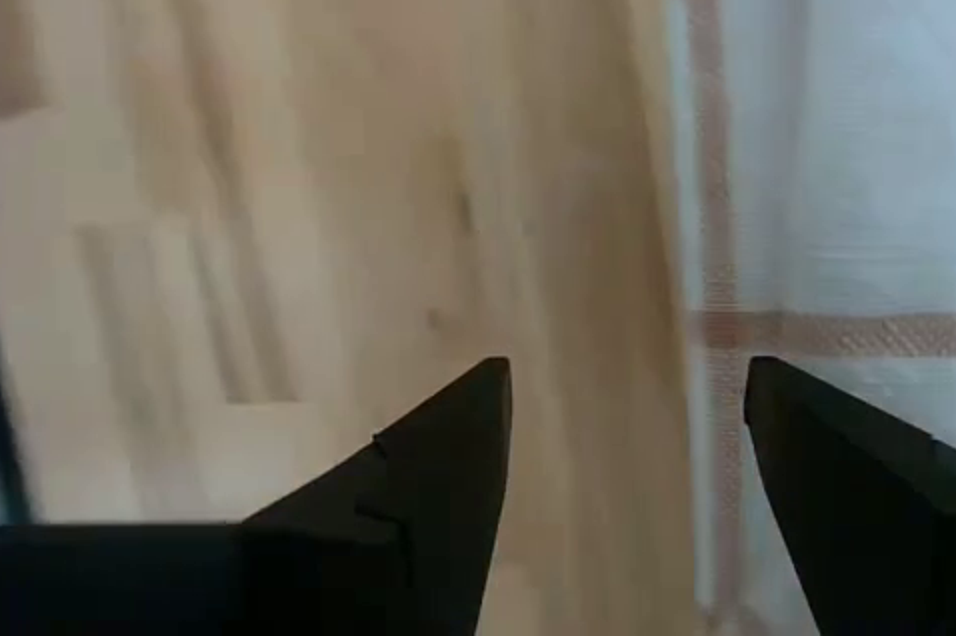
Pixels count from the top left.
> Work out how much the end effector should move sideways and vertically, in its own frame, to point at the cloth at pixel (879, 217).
The sideways and vertical offset from the gripper's axis to the cloth at pixel (879, 217) is 45 mm right and 25 mm up.
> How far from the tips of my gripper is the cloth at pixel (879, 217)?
From the end effector fingertips to the cloth at pixel (879, 217) it is 55 mm.
